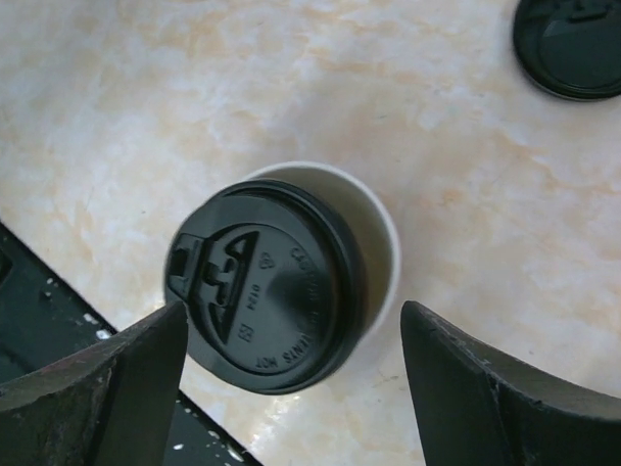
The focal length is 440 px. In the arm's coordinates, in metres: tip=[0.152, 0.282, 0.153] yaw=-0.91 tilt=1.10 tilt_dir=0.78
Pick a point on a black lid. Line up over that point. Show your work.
Black lid: at (595, 45)
Spot straight below the gripper: (303, 312)
Error right in the image ≈ 0.161 m
Error up in the image ≈ 0.168 m
Image right, in the arm's axes = (cos(yaw), sin(yaw)) = (cos(-0.91), sin(-0.91)) = (0.614, -0.790)
Image up, in the arm's axes = (-sin(yaw), cos(yaw)) = (0.790, 0.614)
Move = error right * image right + error up * image up = 0.161 * (0.614, -0.790) + 0.168 * (0.790, 0.614) = (0.232, -0.024) m
Target = tip + move = (0.152, 0.282) + (0.232, -0.024) = (0.384, 0.258) m
Length of the move = sqrt(0.232^2 + (-0.024)^2) = 0.233 m
Already lined up (within 0.02 m)? 0.233 >= 0.02, so no
